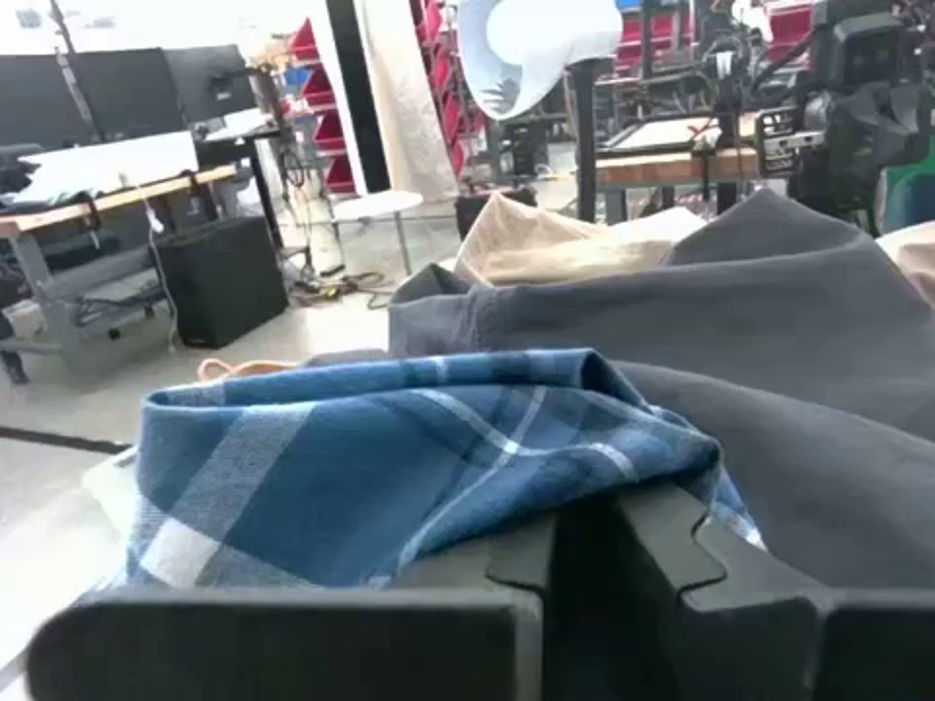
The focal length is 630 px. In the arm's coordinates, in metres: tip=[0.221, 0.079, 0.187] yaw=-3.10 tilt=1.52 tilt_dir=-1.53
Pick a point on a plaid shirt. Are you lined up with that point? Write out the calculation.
Plaid shirt: pixel (322, 470)
Going straight down, the gripper lands at: (577, 465)
Offset right in the image ~ -0.036 m
Offset up in the image ~ -0.018 m
Image right, in the arm's axes = (cos(yaw), sin(yaw)) = (cos(-3.10), sin(-3.10)) = (-0.999, -0.042)
Image up, in the arm's axes = (-sin(yaw), cos(yaw)) = (0.042, -0.999)
Move = offset right * image right + offset up * image up = -0.036 * (-0.999, -0.042) + (-0.018) * (0.042, -0.999) = (0.035, 0.019) m
Target = tip + move = (0.221, 0.079) + (0.035, 0.019) = (0.256, 0.098) m
Distance to move = sqrt(0.035**2 + 0.019**2) = 0.040 m
Lined up (within 0.02 m)? 0.040 >= 0.02, so no
